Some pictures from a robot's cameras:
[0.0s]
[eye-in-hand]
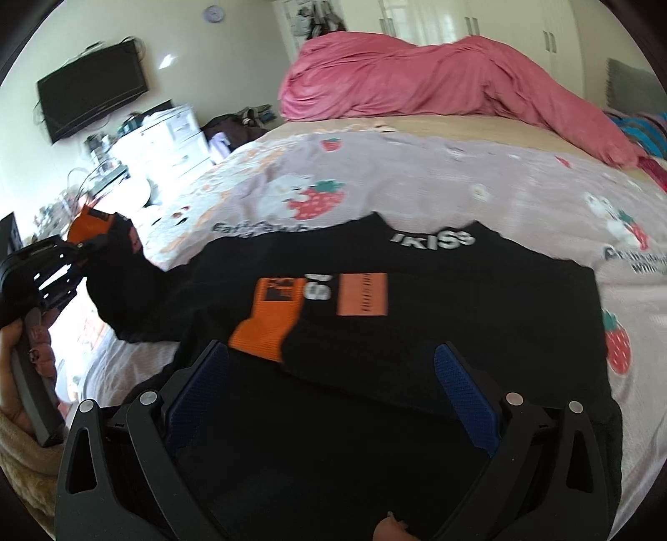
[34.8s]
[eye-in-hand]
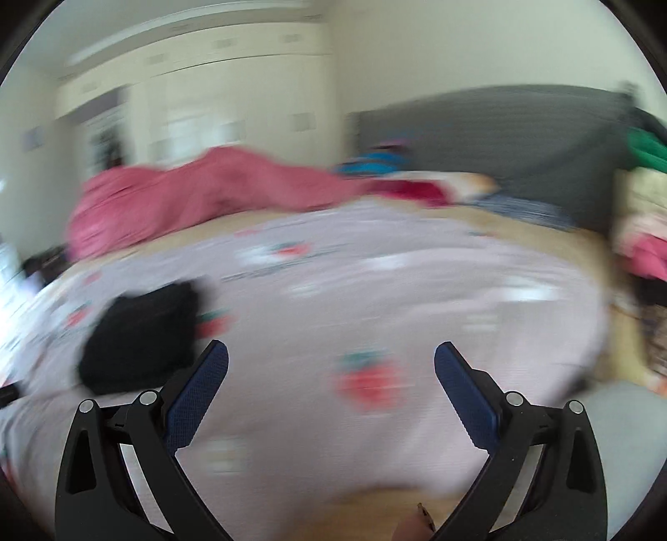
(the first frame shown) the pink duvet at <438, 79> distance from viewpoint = 73.4 cm
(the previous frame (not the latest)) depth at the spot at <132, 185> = 101.4 cm
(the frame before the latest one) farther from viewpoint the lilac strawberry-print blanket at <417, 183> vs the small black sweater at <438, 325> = the lilac strawberry-print blanket
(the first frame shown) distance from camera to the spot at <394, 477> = 11.4 cm
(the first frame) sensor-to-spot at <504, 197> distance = 30.7 cm
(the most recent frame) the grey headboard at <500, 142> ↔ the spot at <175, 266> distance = 136.1 cm
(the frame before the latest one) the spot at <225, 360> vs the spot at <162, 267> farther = the spot at <162, 267>
